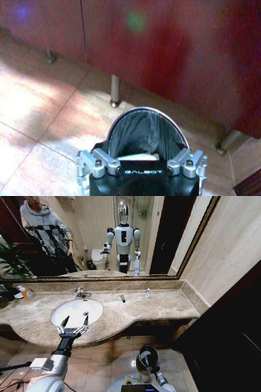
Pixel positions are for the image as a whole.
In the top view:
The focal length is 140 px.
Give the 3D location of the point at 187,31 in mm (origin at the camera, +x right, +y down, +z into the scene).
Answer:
(194, -169, 459)

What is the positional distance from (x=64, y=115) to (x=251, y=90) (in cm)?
87.2

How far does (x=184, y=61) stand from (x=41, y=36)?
694 millimetres

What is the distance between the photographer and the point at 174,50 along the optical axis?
0.51 m

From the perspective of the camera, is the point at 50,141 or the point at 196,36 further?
the point at 50,141

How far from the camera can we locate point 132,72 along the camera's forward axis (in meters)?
0.61

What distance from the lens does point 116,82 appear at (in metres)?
0.78

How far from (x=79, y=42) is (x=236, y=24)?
598 mm

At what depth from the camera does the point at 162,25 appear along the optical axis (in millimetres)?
478

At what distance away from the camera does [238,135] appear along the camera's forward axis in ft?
2.19

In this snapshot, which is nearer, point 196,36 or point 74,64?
point 196,36

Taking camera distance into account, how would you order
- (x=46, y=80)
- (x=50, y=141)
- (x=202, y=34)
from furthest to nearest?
(x=46, y=80) > (x=50, y=141) > (x=202, y=34)

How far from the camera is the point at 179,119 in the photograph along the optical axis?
868 millimetres

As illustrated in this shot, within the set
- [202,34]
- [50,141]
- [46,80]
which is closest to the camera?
[202,34]

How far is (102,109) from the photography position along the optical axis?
0.84 m

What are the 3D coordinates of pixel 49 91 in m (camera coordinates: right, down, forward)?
(-0.507, -0.030, 0.863)

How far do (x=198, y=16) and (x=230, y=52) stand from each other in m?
0.14

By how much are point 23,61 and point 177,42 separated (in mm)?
1052

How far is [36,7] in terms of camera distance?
61.9cm

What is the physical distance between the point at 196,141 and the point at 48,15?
0.91 m

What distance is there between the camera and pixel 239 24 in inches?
15.78

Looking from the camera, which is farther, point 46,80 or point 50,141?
point 46,80

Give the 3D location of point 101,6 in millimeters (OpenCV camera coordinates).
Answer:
(-108, -257, 519)
